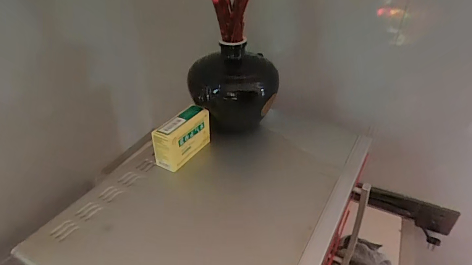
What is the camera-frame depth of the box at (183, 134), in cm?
54.6
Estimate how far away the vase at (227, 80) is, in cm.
58.2
